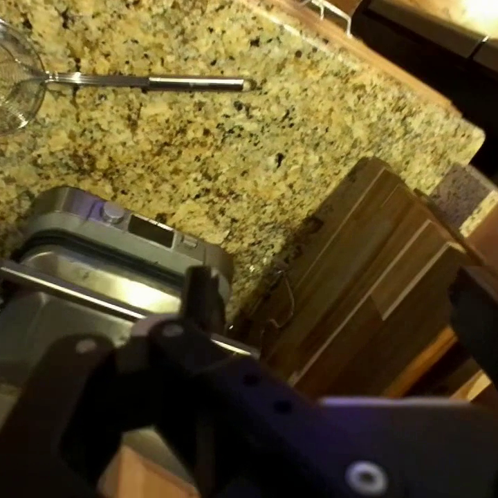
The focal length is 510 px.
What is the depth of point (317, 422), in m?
0.080
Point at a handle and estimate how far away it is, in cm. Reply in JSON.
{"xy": [178, 84], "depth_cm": 63.9}
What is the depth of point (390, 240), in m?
0.597
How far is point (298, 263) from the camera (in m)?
0.779
